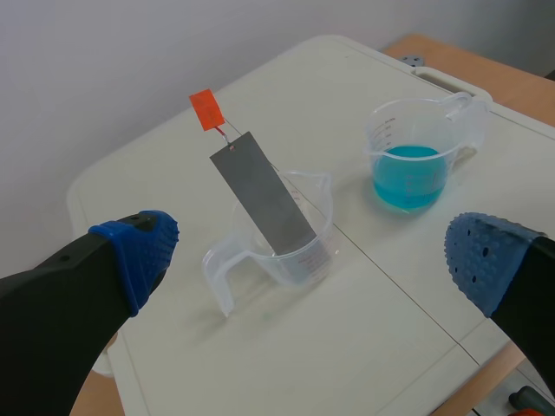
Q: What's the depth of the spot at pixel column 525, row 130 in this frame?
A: 40.2 centimeters
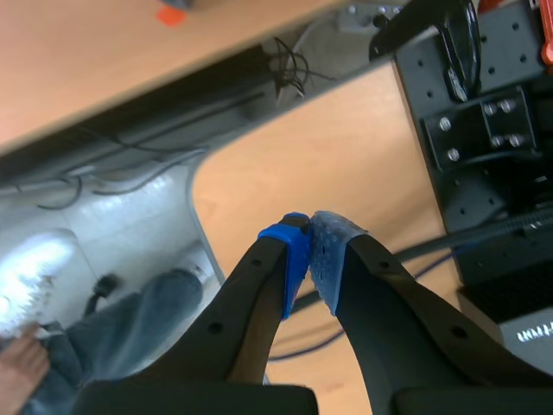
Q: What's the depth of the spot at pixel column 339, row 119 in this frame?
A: 33.1 centimeters
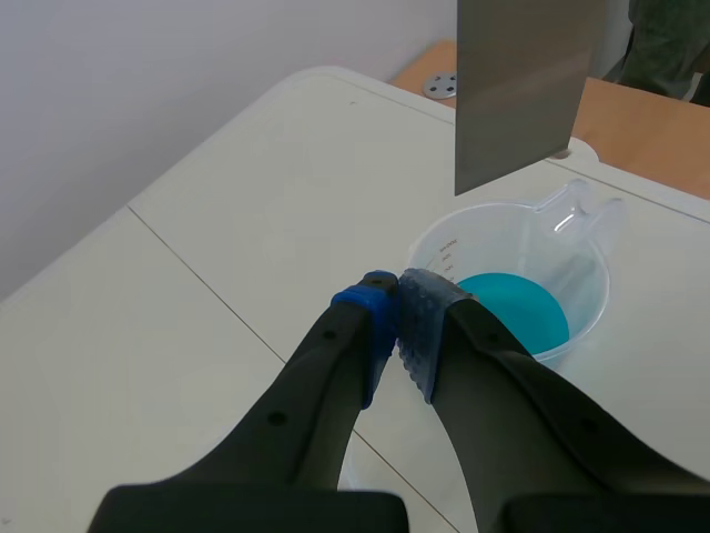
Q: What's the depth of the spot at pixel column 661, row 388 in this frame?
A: 24.4 centimeters
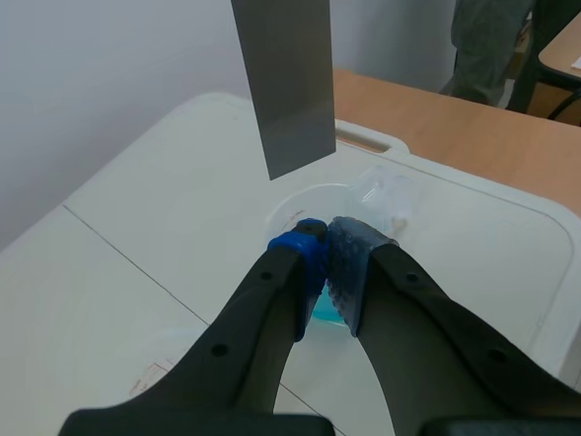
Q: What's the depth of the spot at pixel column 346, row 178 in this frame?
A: 43.2 centimeters
